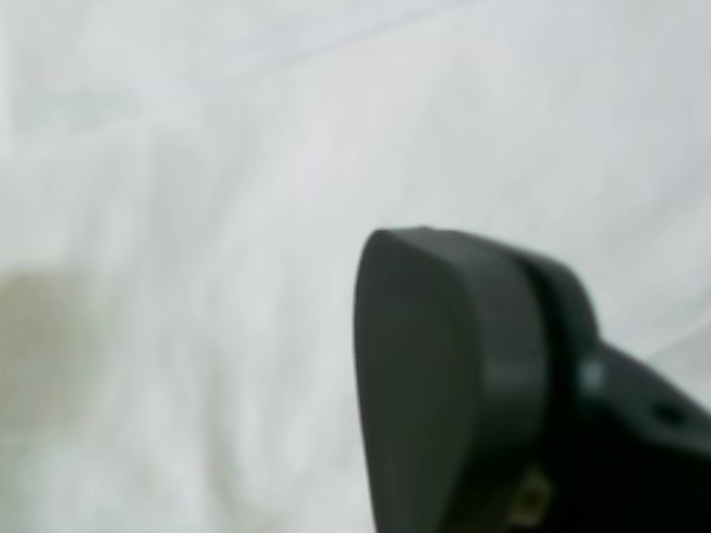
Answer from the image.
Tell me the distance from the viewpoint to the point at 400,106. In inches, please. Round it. 7 in.
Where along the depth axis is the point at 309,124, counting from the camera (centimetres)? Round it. 18 cm.
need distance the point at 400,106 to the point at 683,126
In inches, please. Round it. 2 in.
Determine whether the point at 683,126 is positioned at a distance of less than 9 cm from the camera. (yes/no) No.
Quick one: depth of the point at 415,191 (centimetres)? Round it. 18 cm.
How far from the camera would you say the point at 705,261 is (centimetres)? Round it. 18 cm.
